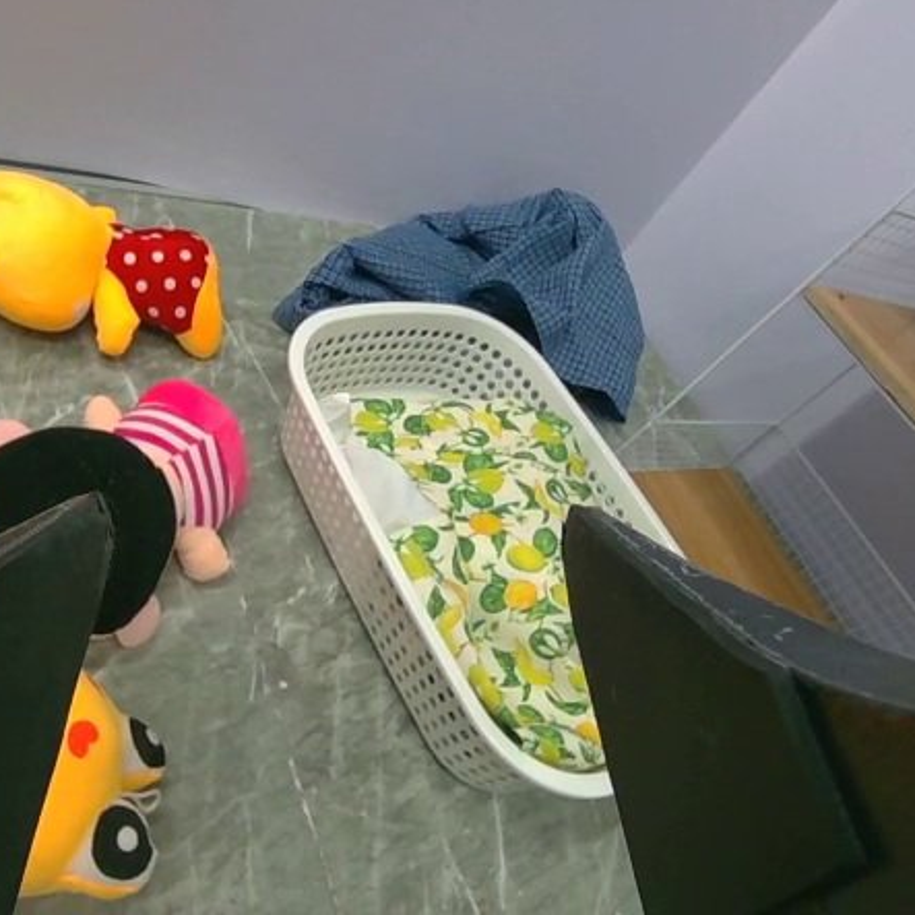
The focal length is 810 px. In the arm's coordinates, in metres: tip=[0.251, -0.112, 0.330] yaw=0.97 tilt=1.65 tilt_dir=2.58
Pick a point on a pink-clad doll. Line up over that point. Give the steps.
Pink-clad doll: at (188, 434)
Going straight down, the gripper lands at: (71, 882)
Gap right in the picture ≈ 0.003 m
Gap up in the picture ≈ 0.227 m
Picture right, in the arm's axes = (cos(yaw), sin(yaw)) = (cos(0.97), sin(0.97)) = (0.565, 0.825)
Picture up, in the arm's axes = (-sin(yaw), cos(yaw)) = (-0.825, 0.565)
Move = gap right × picture right + gap up × picture up = 0.003 × (0.565, 0.825) + 0.227 × (-0.825, 0.565) = (-0.186, 0.131) m
Goal = tip + move = (0.251, -0.112) + (-0.186, 0.131) = (0.065, 0.019) m
Length of the move = √((-0.186)² + 0.131²) = 0.228 m
Lined up to begin with (within 0.02 m)? 0.228 ≥ 0.02, so no
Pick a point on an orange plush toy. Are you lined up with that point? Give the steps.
Orange plush toy: at (42, 255)
Going straight down, the gripper lands at: (71, 882)
Gap right in the picture ≈ -0.112 m
Gap up in the picture ≈ 0.338 m
Picture right, in the arm's axes = (cos(yaw), sin(yaw)) = (cos(0.97), sin(0.97)) = (0.565, 0.825)
Picture up, in the arm's axes = (-sin(yaw), cos(yaw)) = (-0.825, 0.565)
Move = gap right × picture right + gap up × picture up = -0.112 × (0.565, 0.825) + 0.338 × (-0.825, 0.565) = (-0.342, 0.099) m
Goal = tip + move = (0.251, -0.112) + (-0.342, 0.099) = (-0.091, -0.013) m
Length of the move = √((-0.342)² + 0.099²) = 0.356 m
Lined up (within 0.02 m)? 0.356 ≥ 0.02, so no
